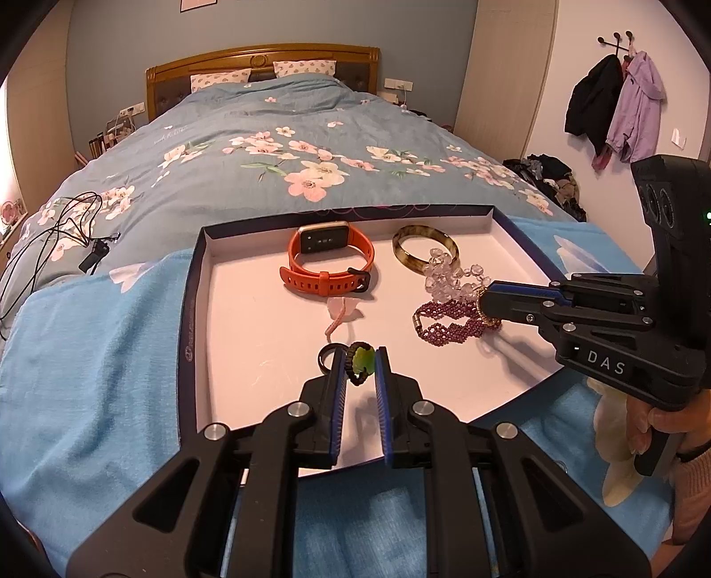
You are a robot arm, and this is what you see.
(1) Along the viewing direction, how far away is the point at (x=209, y=437)? In centimetres, please. Leave out the unit.
Solution: 6.1
(2) am i right that the point at (x=399, y=242) is further from camera than the point at (x=394, y=387)
(Y/N)
Solution: Y
(3) Compute the depth of the point at (x=561, y=397) in camera coordinates. In centimetres, please. Leave out the unit.
Solution: 14.9
(4) Check: the point at (x=448, y=237) nearer than 50 centimeters to camera? (Y/N)
Solution: Y
(5) How far off is the point at (x=497, y=155) from whoever took this picture? In centimetres, please. Leave out the unit.
Solution: 179.3
